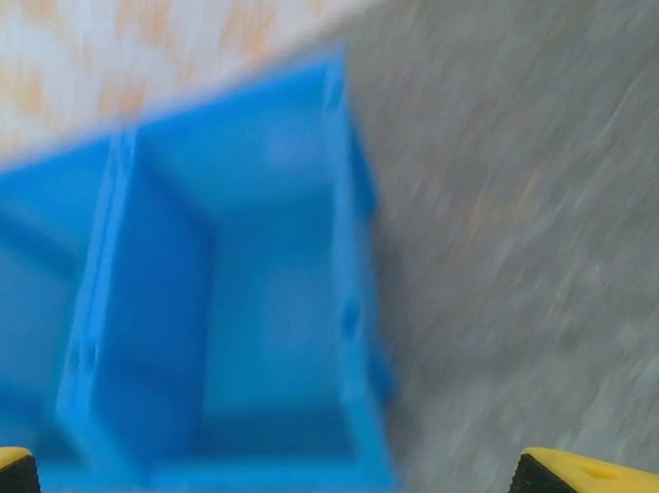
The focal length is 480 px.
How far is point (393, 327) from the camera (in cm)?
31.6
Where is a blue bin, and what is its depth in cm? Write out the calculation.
Position in the image: (151, 318)
Endpoints: (135, 126), (143, 490)
Size in the image = √((143 − 135)² + (490 − 126)²) = 364 px
Physical size ≈ 23.2 cm
Depth = focal length × physical size / size in the image = 480 × 23.2 / 364 = 30.6 cm
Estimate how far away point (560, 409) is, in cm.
26.0
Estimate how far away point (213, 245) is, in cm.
39.7
